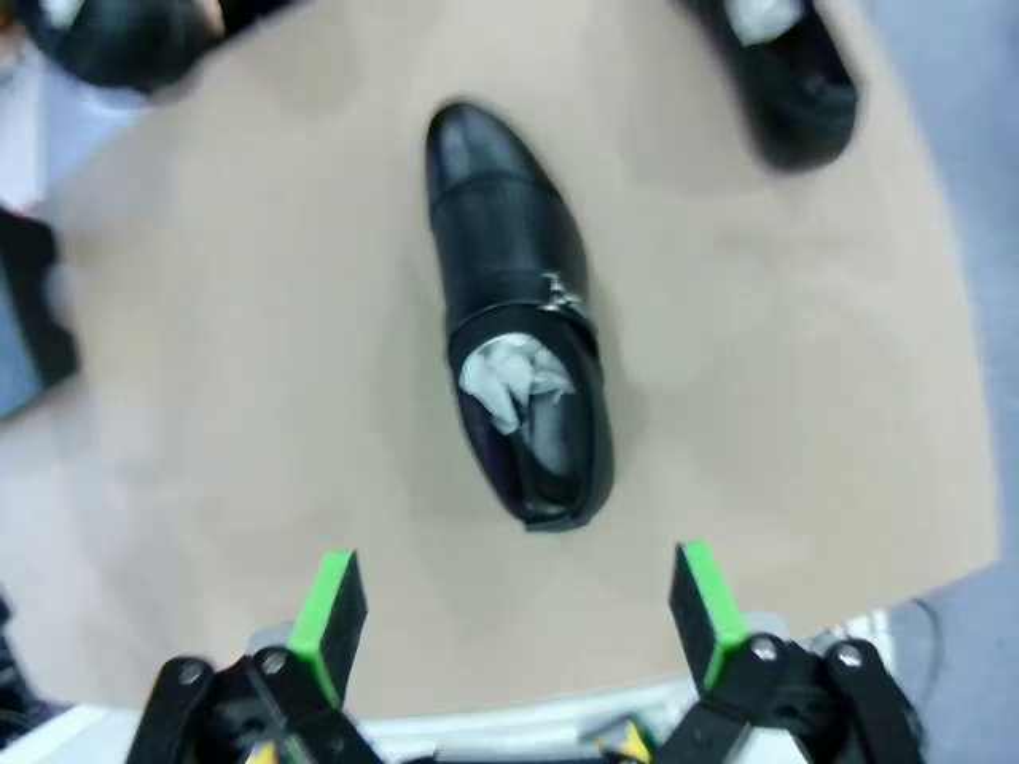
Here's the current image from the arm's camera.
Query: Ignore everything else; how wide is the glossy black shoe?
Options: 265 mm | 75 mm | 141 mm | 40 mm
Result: 75 mm
